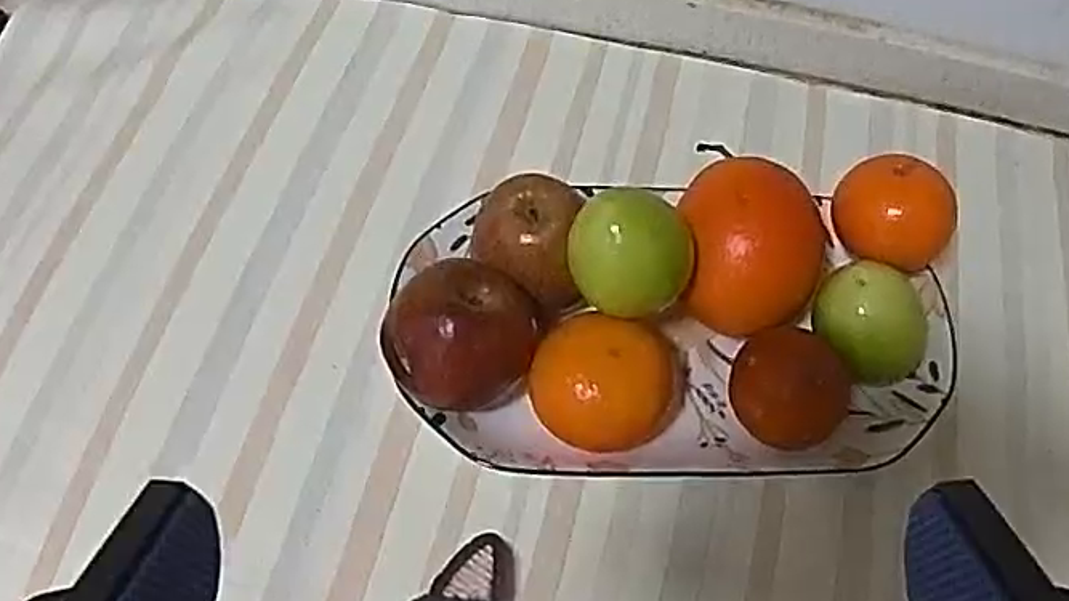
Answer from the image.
**Question:** Down or up: in the picture, where is the brownish round fruit located at (x=786, y=385) compared with the green apple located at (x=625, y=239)?
**Answer:** down

**Question:** In comparison with the brownish round fruit located at (x=786, y=385), is the orange located at (x=608, y=385) positioned left or right in the photo?
**Answer:** left

**Question:** Quick one: the orange located at (x=608, y=385) narrower than 29 mm?
**Answer:** nope

